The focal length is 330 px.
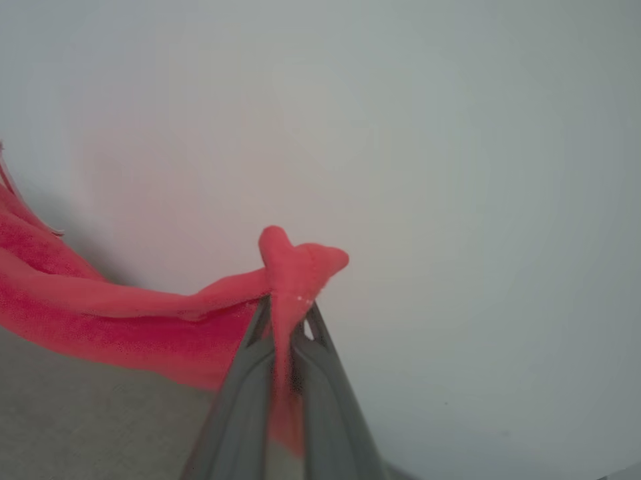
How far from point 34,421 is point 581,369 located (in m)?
0.40

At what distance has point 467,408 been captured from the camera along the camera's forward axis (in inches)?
12.86

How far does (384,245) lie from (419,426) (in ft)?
0.73

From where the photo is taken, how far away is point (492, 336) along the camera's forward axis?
27.6 centimetres

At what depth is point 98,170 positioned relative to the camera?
30.7 cm

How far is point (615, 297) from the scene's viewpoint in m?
0.26

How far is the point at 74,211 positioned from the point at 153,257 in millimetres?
97

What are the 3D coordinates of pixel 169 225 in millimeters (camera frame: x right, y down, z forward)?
(-141, -14, 295)

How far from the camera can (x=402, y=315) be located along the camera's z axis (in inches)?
11.26

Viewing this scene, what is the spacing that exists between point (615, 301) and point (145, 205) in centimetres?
38.4

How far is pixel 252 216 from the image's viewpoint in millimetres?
276

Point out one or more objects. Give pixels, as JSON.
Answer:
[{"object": "pale wall", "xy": [491, 167]}, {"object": "garment", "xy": [56, 299]}]

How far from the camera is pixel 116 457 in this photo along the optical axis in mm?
196

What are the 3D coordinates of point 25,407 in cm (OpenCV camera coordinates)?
(-19.4, 11.1, 19.1)

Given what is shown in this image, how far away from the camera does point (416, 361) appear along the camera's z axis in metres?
0.31
